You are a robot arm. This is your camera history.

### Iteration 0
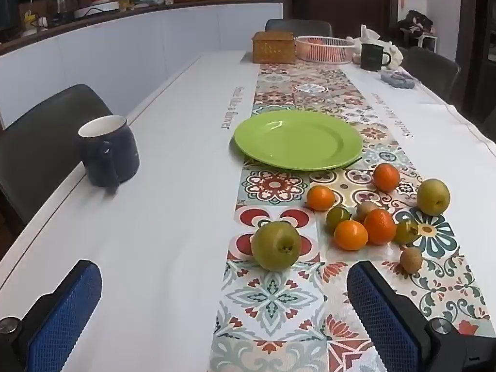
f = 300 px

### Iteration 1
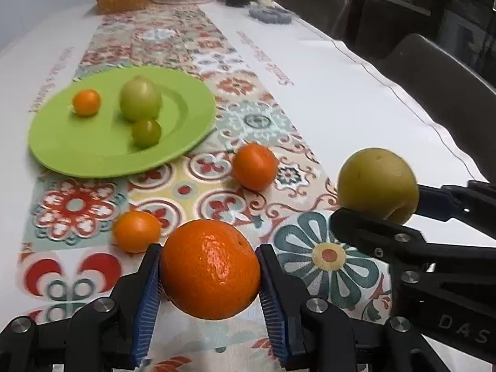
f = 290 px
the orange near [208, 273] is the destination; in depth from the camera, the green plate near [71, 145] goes closer
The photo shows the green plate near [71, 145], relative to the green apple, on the left.
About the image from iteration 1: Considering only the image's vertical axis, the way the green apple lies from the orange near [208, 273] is up.
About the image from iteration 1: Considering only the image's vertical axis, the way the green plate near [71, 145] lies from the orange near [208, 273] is up.
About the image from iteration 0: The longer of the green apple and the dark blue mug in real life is the dark blue mug.
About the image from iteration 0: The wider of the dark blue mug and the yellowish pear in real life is the dark blue mug.
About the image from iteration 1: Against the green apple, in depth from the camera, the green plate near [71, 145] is farther.
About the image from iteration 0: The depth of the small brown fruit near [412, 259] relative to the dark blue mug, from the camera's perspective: closer.
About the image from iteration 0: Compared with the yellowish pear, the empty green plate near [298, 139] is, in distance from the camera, farther.
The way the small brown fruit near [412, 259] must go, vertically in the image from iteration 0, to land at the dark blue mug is up.
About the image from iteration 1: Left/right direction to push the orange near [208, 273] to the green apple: right.
